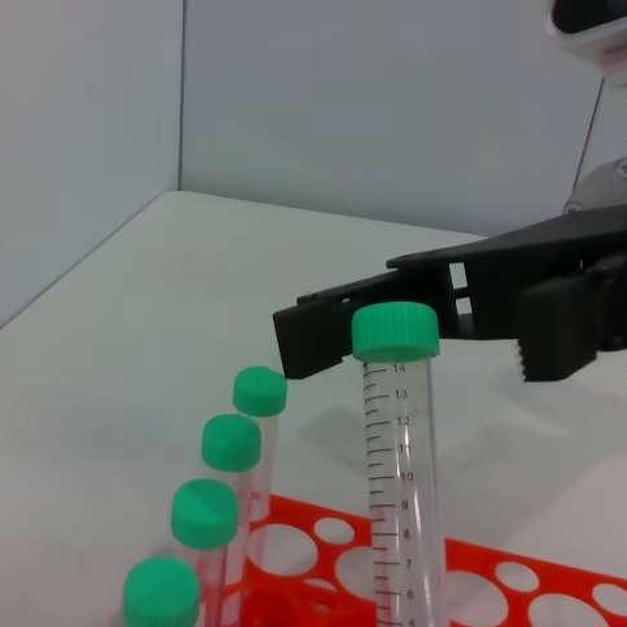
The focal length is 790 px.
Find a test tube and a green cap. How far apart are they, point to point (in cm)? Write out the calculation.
Test tube: pixel (205, 503), depth ≈ 24.5 cm
Green cap: pixel (162, 593), depth ≈ 21.4 cm
Offset across the image ≈ 2.0 cm
Depth offset = 24.5 - 21.4 = 3.1 cm
Straight-line distance = sqrt(offset across the image^2 + depth offset^2) = sqrt(2.0^2 + 3.1^2) = 3.7 cm
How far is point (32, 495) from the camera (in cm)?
40.8
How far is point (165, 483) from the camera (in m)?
0.422
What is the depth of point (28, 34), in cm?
50.4
